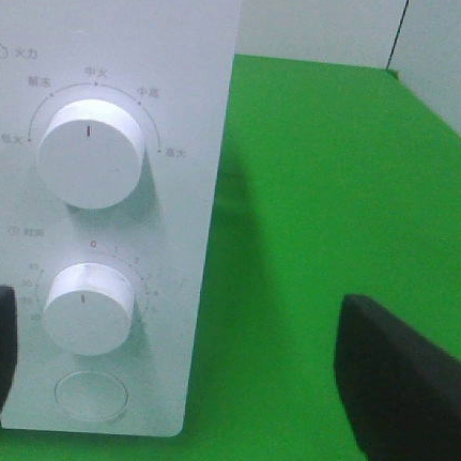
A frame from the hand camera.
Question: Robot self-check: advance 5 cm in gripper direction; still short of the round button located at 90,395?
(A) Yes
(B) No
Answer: (A) Yes

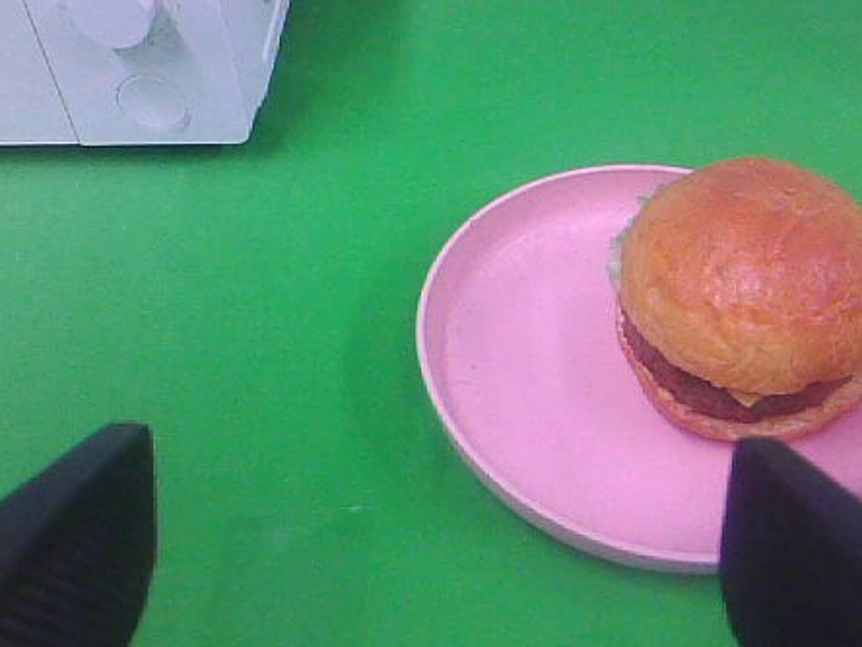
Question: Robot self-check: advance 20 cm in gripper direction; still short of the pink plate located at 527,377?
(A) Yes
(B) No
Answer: (A) Yes

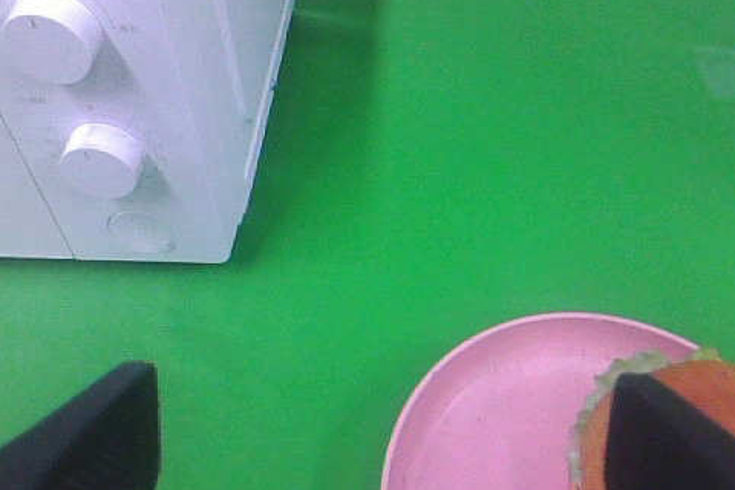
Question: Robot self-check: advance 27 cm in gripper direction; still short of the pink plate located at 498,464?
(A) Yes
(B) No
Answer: (B) No

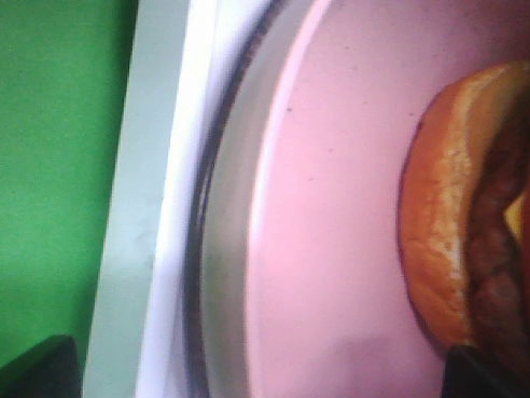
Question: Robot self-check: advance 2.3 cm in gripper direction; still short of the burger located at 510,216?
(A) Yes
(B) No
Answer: (A) Yes

